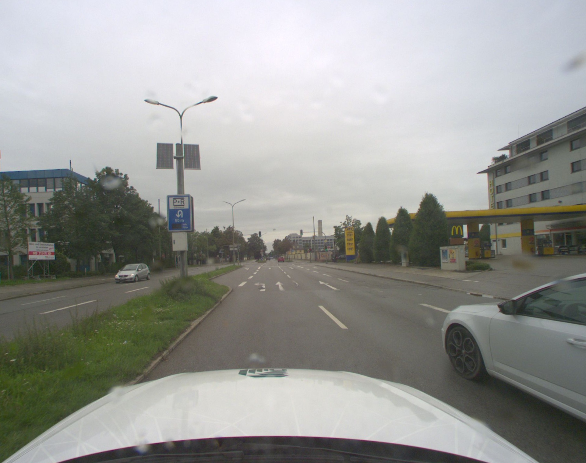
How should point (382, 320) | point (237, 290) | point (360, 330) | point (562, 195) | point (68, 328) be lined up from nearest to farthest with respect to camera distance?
point (68, 328), point (360, 330), point (382, 320), point (237, 290), point (562, 195)

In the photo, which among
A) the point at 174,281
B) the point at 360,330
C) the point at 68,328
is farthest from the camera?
the point at 174,281

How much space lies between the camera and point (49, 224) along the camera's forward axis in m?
29.1

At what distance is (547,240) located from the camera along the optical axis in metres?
38.7

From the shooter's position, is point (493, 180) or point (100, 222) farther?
point (493, 180)

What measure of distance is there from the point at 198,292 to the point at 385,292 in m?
7.69

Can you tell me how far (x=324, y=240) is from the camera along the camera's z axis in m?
52.8

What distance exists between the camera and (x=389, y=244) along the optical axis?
35906 millimetres

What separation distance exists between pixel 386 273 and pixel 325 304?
46.9 feet

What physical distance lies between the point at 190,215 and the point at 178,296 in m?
4.21

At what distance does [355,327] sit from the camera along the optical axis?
638 cm

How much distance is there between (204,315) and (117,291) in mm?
11697

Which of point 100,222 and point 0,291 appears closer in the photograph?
point 0,291

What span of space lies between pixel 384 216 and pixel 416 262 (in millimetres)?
11127

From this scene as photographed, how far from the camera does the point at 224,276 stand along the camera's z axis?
24422 mm

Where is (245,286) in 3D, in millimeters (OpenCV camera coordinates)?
(-2608, 2938, 15616)

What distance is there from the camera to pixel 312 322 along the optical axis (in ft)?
22.4

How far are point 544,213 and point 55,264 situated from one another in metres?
50.7

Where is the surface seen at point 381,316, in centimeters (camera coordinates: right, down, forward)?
(219, 212, 761)

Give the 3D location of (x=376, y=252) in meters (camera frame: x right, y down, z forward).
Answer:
(9.70, 2.64, 36.38)

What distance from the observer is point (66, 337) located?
3553mm

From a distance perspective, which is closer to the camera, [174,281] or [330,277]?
[174,281]

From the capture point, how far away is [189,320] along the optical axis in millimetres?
6614
